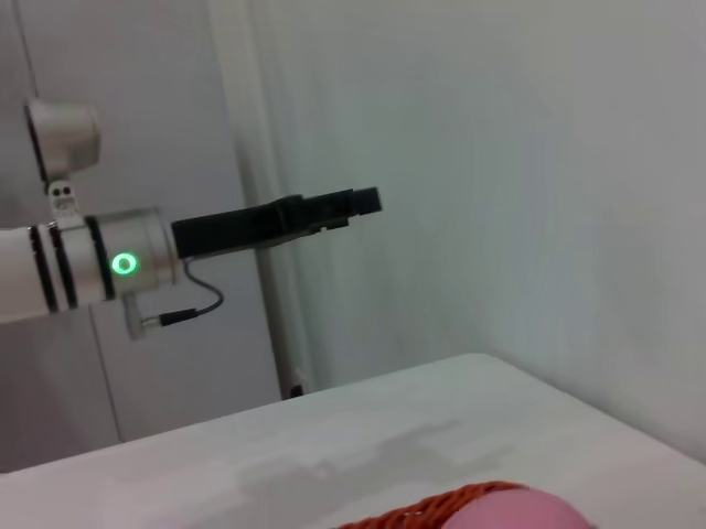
Would the pale upright post located at (289, 289) be more than 1 meter from the camera in this shot?
Options: Yes | No
=> Yes
Give me the depth of point (242, 198).
Options: 2.04 meters | 1.41 meters
=> 1.41 meters
Estimate the real-world distance between the pale upright post located at (289, 289) and point (242, 198).
Options: 0.23 meters | 0.47 meters
=> 0.23 meters
Which is nearer to the camera, would you say: point (461, 393) or point (180, 337)?
Options: point (180, 337) | point (461, 393)
=> point (461, 393)
Tell me which of point (583, 424) and point (4, 345) is more distant from the lens.
Options: point (4, 345) | point (583, 424)
=> point (4, 345)
Say the depth of point (439, 166).
Options: 2.88 meters | 1.51 meters | 0.79 meters | 0.41 meters
=> 0.79 meters
What is the distance between the camera and point (125, 139)?
Options: 0.66 meters | 4.86 meters | 2.50 meters | 1.28 meters
=> 1.28 meters
